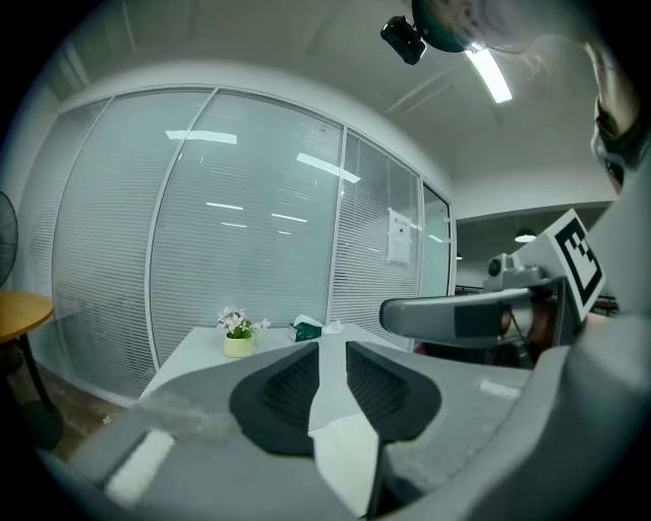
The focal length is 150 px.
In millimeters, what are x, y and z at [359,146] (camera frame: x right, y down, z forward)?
(270, -994, 1086)

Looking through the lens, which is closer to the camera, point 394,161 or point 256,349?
point 256,349

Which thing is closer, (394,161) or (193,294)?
(193,294)

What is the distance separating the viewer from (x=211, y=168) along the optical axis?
25.36 inches

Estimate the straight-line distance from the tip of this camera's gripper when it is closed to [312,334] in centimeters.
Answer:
67.7

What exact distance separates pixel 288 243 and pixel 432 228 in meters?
1.675

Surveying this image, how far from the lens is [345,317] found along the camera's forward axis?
102.2 centimetres

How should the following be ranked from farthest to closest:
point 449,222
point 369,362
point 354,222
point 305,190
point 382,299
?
1. point 449,222
2. point 382,299
3. point 354,222
4. point 305,190
5. point 369,362

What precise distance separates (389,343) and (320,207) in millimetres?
882

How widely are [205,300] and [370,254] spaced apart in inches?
42.60

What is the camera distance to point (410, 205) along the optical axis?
1.356 metres

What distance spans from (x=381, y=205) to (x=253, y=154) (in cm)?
99.5

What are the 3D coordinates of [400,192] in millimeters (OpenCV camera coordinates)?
(684, -673, 1286)

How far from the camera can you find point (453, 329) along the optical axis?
0.077 metres

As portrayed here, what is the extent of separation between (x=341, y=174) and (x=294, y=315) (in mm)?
1001

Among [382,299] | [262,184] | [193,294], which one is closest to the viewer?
[193,294]

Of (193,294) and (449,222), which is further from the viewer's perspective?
(449,222)

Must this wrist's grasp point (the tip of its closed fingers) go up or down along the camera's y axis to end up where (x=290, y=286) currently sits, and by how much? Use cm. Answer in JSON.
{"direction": "down", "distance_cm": 7.3}

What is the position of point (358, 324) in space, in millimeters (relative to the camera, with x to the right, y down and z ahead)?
(229, 438, 1074)

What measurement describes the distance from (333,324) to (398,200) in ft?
3.886

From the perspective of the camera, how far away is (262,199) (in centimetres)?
78.4

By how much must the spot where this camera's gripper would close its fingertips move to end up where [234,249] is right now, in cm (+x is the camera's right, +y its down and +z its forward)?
(-49.0, -13.0, 61.6)

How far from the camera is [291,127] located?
2.740ft

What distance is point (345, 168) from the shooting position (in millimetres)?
1021

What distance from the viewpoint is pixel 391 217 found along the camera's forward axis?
1.212m

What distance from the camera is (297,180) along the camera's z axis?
869mm

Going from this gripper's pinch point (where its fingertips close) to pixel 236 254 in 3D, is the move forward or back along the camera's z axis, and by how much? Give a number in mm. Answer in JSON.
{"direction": "forward", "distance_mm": 621}
